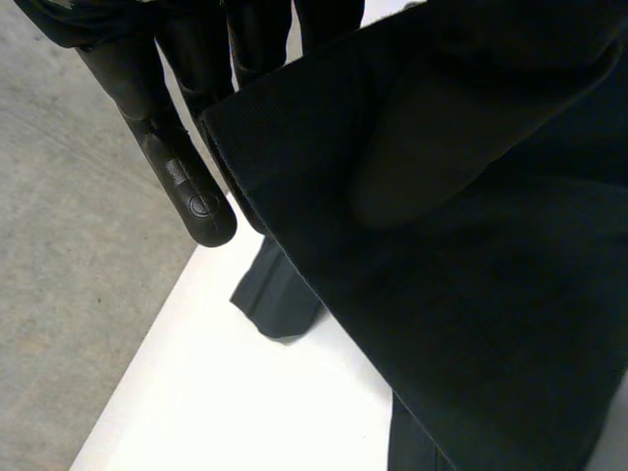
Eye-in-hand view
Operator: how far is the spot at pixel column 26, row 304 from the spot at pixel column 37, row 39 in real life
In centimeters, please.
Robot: 41.7 centimeters
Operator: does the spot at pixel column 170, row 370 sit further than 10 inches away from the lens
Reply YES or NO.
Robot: YES
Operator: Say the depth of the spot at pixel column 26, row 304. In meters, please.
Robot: 0.605 meters
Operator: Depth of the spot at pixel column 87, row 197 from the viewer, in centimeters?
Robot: 64.4 centimeters
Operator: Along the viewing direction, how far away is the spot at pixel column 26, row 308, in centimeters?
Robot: 60.5 centimeters
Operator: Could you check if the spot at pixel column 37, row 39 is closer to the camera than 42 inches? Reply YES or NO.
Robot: YES
